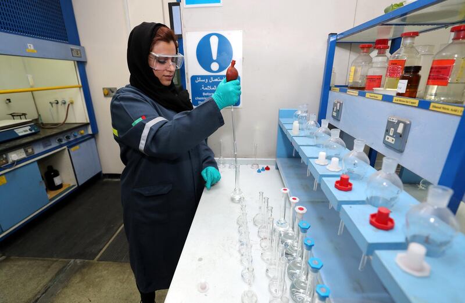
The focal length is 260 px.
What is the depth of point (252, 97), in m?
1.62
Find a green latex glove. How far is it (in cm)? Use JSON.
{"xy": [226, 93], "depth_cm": 105.0}
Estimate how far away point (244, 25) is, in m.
1.49
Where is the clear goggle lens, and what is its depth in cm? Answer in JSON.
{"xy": [165, 61], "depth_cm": 110.8}
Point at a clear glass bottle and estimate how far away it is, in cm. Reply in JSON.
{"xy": [432, 222], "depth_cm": 56.6}
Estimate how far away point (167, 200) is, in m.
1.18
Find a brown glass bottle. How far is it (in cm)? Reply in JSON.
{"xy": [410, 81], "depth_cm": 88.2}
